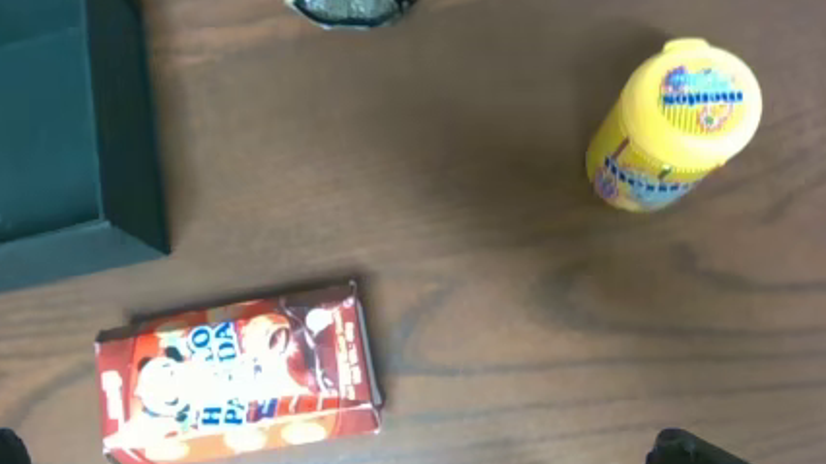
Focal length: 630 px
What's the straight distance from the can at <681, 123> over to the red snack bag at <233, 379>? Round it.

Best guess: 0.24 m.

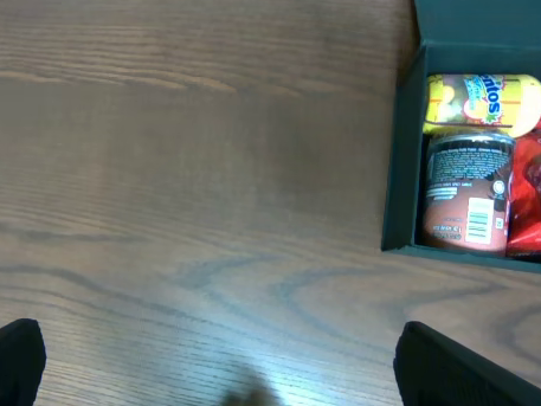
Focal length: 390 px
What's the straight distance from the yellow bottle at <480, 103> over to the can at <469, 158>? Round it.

Best guess: 0.06 m.

